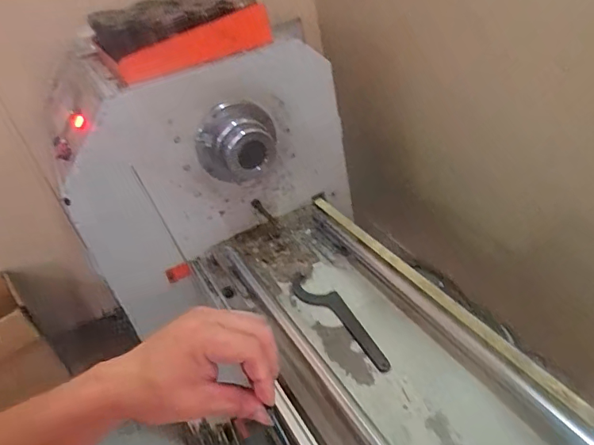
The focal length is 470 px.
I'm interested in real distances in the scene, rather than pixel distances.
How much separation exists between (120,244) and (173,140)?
11.16 inches

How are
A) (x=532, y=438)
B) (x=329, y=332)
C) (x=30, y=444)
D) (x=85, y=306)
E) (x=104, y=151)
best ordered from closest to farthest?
(x=30, y=444) < (x=532, y=438) < (x=329, y=332) < (x=104, y=151) < (x=85, y=306)

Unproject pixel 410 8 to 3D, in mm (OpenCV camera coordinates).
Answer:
(373, -706, 1530)

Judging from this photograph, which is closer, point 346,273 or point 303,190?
point 346,273

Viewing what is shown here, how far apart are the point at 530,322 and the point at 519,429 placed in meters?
0.947

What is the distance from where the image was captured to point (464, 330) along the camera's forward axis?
2.909 ft

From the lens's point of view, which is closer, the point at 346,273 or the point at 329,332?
the point at 329,332

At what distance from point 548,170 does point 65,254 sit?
5.707ft

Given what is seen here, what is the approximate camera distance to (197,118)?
1.084 metres

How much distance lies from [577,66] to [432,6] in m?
0.629

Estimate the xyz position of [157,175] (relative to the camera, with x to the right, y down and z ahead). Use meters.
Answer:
(-0.315, -0.107, 1.098)

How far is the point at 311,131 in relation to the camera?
1.202 metres

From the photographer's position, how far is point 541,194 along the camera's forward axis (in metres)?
1.364

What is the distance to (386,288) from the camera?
3.309ft

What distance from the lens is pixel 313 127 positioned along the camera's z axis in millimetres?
1202

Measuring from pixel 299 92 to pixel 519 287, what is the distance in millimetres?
977

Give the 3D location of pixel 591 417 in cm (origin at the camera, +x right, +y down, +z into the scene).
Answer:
(44.9, 29.9, 69.0)

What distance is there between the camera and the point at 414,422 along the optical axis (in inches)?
29.65

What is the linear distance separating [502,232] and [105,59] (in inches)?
50.60

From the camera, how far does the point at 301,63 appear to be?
42.38 inches

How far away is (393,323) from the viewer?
3.009ft

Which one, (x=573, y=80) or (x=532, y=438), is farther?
(x=573, y=80)

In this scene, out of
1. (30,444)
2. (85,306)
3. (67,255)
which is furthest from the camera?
(85,306)
